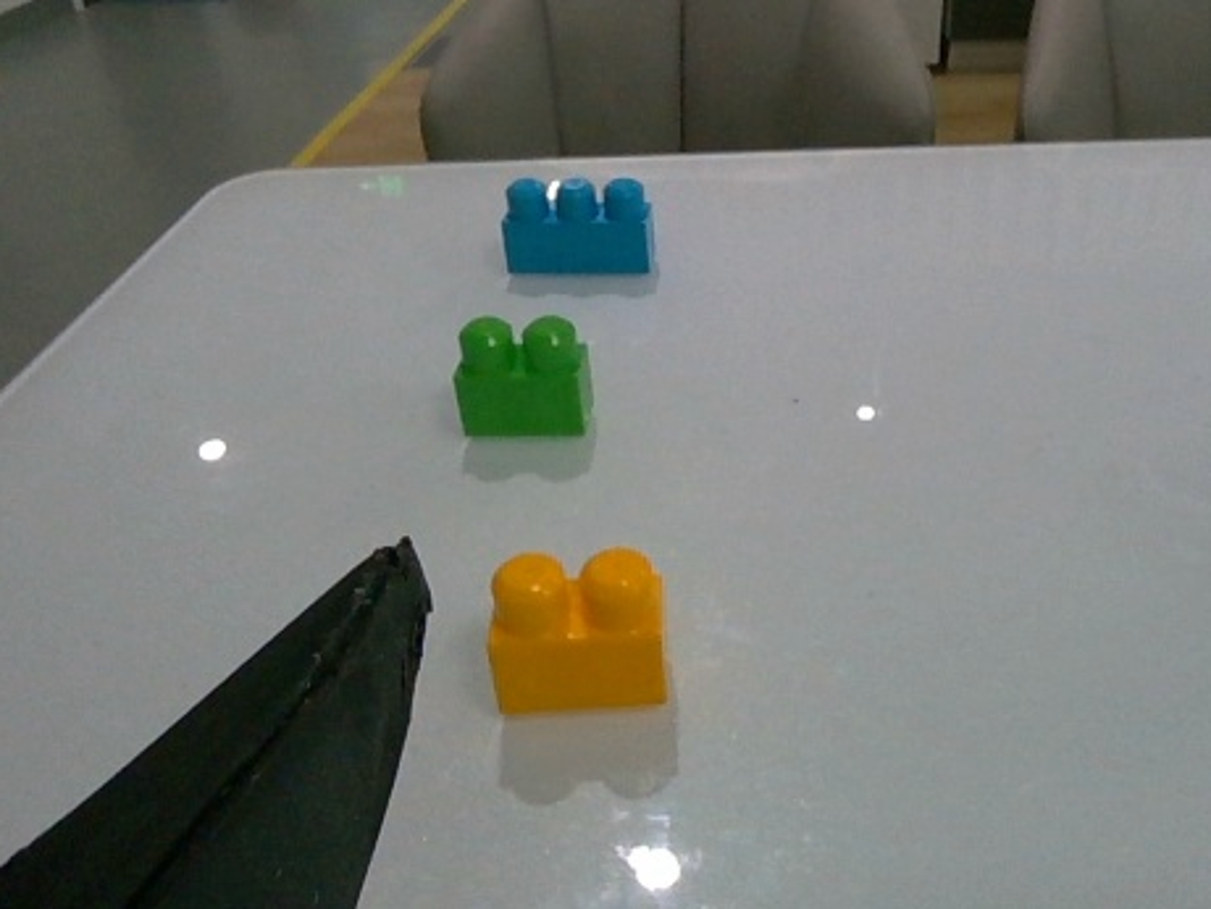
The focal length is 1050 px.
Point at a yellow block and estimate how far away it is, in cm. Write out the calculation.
Location: (579, 631)
Endpoints: (491, 636), (664, 625)
Apparent span = √((664 - 491)² + (636 - 625)²) = 173 px
Physical span ≈ 6.2 cm
Distance = focal length × physical span / apparent span = 1050 × 6.2 / 173 = 37.6 cm
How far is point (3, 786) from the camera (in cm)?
38.3
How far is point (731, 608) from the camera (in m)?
0.44
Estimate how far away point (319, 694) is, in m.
0.08
